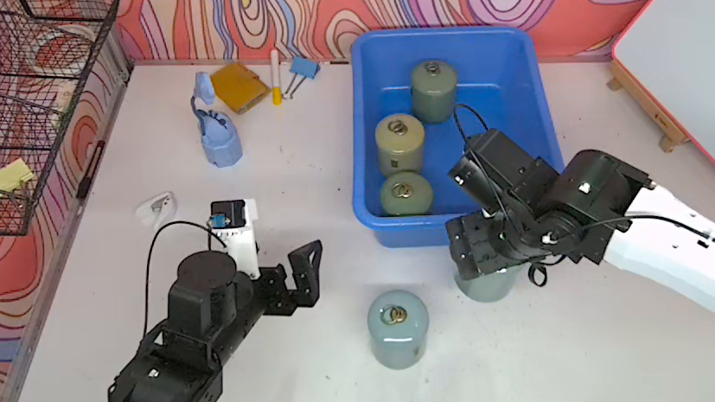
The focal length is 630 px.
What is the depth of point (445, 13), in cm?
118.8
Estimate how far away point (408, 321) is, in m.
0.82
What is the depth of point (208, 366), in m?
0.61
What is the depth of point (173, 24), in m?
1.20
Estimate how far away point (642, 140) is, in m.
1.11
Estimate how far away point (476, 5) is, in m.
1.18
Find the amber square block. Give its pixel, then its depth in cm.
(240, 87), 116.8 cm
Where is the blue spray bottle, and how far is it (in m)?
(219, 140), 1.023 m
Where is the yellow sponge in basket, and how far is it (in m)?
(15, 173), 0.727 m
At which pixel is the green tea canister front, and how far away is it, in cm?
(401, 191), 92.5 cm
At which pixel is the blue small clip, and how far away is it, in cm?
(303, 68), 121.8 cm
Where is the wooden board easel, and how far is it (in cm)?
(669, 130), 106.7 cm
